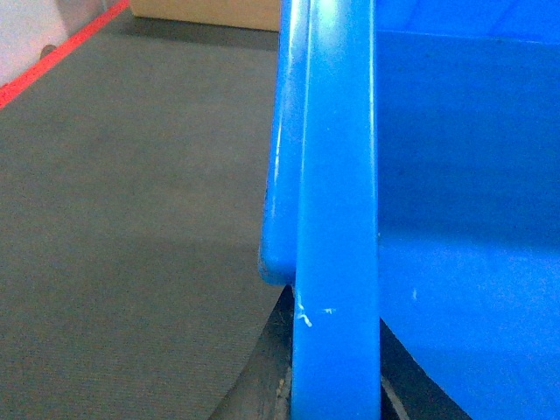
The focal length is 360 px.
Could you estimate how much farther the spot at column 22, row 274 is from the camera than the box at column 337, row 219?
1) 308mm 2) 164mm 3) 47mm 4) 88mm

1) 308mm

Is the distance from the camera to the spot at column 412, row 287 smaller than the distance from the camera to the spot at column 3, row 271?
1) Yes 2) No

1) Yes

Depth estimate for the spot at column 451, row 324, please.
1) 1022mm 2) 222mm 3) 476mm 4) 104mm

2) 222mm

From where this photo was taken, how far away is the spot at column 431, row 51?
1) 519mm 2) 272mm

2) 272mm

Need depth of the spot at column 224, row 238 from the camera.
1) 833mm 2) 219mm 3) 427mm 4) 113mm

3) 427mm

The spot at column 465, row 86 — depth?
1) 269mm 2) 188mm

1) 269mm

How far off is the box at column 337, row 219 from the spot at column 22, row 274?
1) 430mm 2) 261mm 3) 710mm

1) 430mm

how far is the spot at column 431, row 51 from the spot at column 3, row 271 in real life
1) 310mm 2) 469mm

2) 469mm

